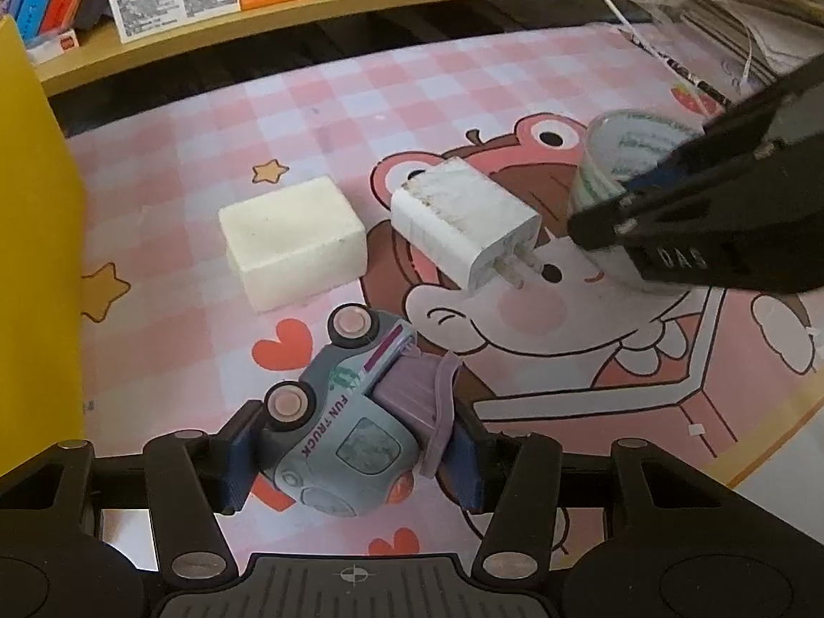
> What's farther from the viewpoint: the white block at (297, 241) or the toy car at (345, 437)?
The white block.
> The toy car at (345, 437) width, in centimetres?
4.4cm.
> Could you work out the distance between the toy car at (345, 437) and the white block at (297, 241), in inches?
3.7in.
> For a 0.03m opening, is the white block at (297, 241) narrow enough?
No.
